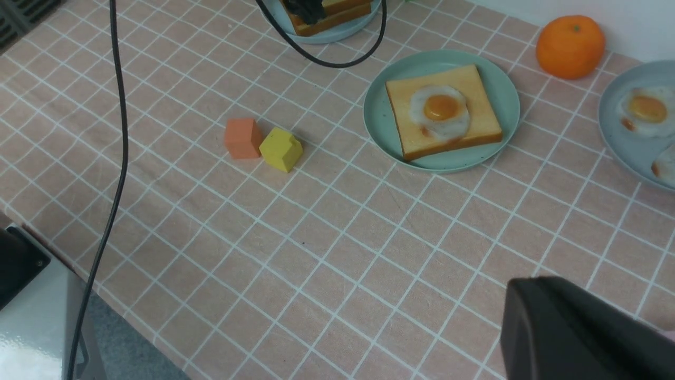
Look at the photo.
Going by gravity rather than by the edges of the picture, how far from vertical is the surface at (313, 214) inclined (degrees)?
90°
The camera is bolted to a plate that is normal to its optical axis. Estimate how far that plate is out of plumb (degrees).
58°
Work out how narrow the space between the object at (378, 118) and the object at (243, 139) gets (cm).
12.7 cm
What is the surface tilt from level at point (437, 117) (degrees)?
13°
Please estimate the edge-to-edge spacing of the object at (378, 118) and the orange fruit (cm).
4.2 cm
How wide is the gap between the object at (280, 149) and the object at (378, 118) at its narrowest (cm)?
8.4 cm
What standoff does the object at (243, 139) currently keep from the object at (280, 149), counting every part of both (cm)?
1.4 cm
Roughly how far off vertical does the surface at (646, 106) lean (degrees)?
87°
